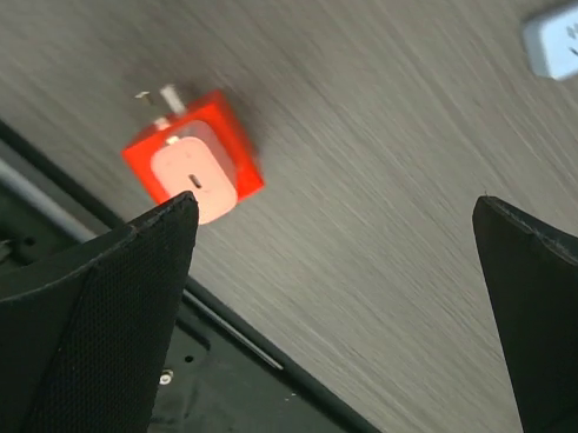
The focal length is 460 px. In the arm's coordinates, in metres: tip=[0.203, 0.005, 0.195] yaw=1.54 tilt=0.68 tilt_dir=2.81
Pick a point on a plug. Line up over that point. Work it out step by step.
Plug: at (196, 147)
Going straight down, the gripper lands at: (280, 120)
Offset right in the image ≈ -0.049 m
Offset up in the image ≈ 0.004 m
Image right, in the arm's axes = (cos(yaw), sin(yaw)) = (cos(1.54), sin(1.54)) = (0.031, 1.000)
Image up, in the arm's axes = (-sin(yaw), cos(yaw)) = (-1.000, 0.031)
Move = offset right × image right + offset up × image up = -0.049 × (0.031, 1.000) + 0.004 × (-1.000, 0.031) = (-0.006, -0.049) m
Goal = tip + move = (0.203, 0.005) + (-0.006, -0.049) = (0.197, -0.044) m
Length of the move = √((-0.006)² + (-0.049)²) = 0.049 m
Already lined up (within 0.02 m)? 0.049 ≥ 0.02, so no
